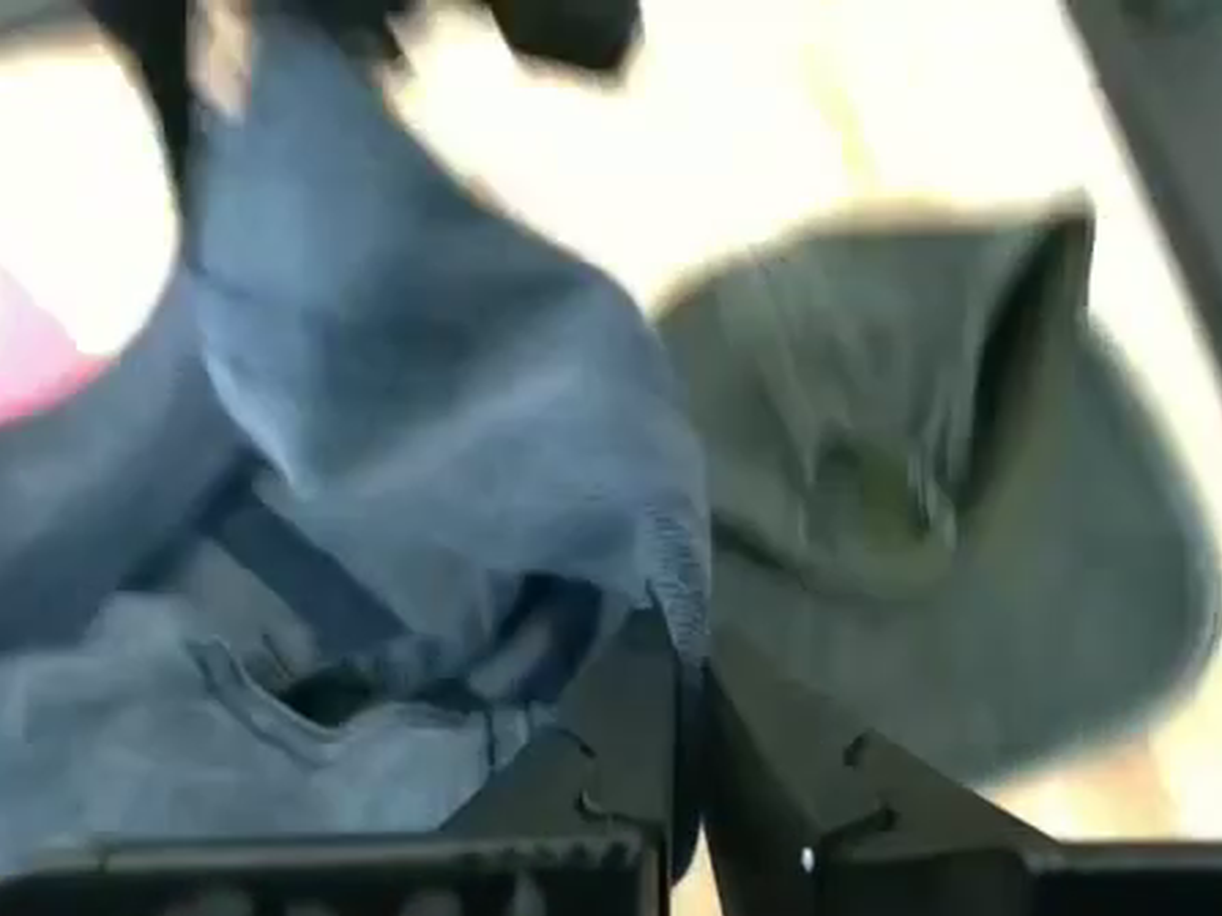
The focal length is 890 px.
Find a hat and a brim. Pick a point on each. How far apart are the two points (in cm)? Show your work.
Hat: pixel (969, 575), depth ≈ 30.1 cm
Brim: pixel (1004, 668), depth ≈ 29.0 cm
Difference in the image plane ≈ 3.1 cm
Depth difference = 30.1 - 29.0 = 1.1 cm
Distance = sqrt(difference in the image plane^2 + depth difference^2) = sqrt(3.1^2 + 1.1^2) = 3.3 cm
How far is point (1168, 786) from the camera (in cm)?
29.3
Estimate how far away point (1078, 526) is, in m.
0.309
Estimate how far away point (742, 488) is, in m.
0.329
